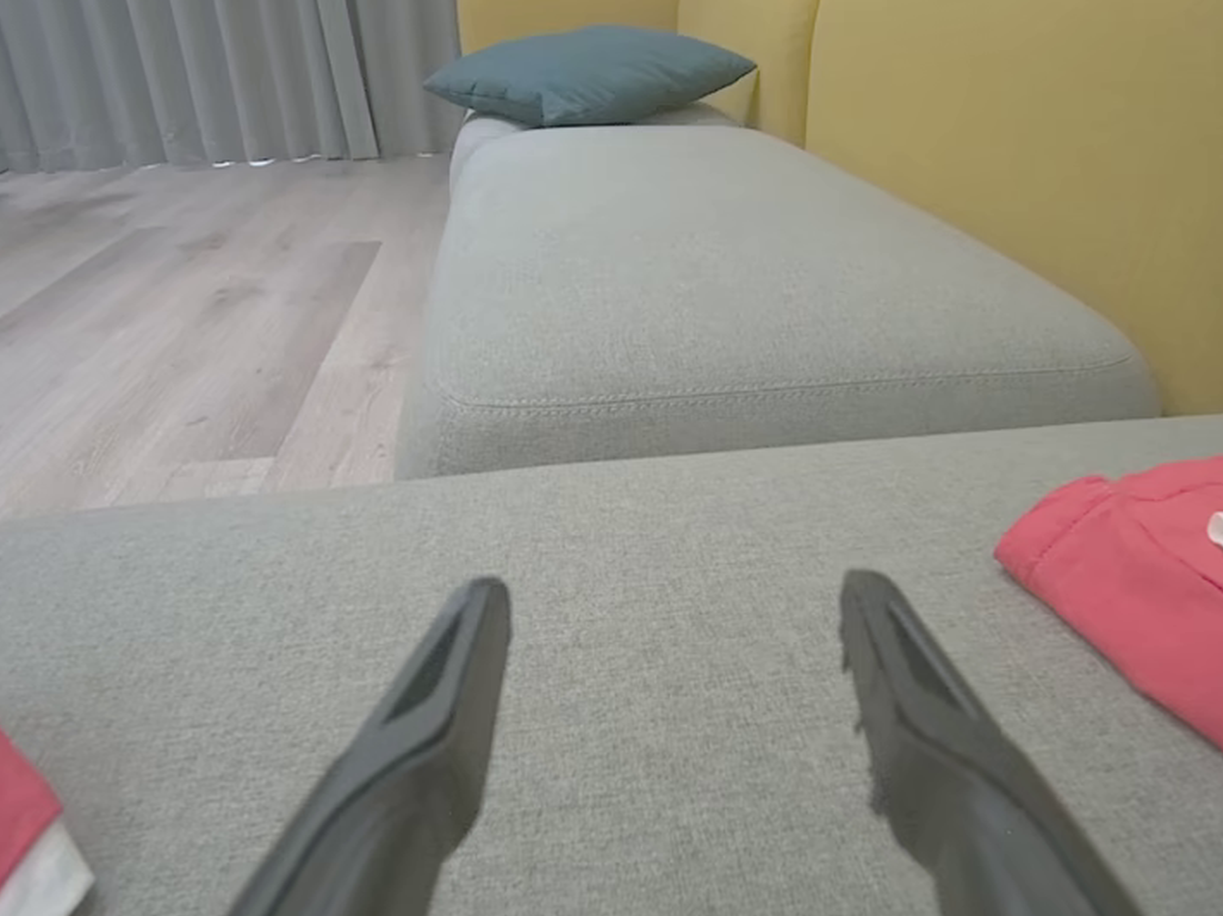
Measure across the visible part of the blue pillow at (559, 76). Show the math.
True size ≈ 65.6 cm
Endpoints: (426, 83), (754, 68)
Size in pixels = √((754 - 426)² + (83 - 68)²) = 328 px
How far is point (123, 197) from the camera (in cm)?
273.2
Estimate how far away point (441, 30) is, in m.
3.19
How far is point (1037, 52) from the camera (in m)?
0.80
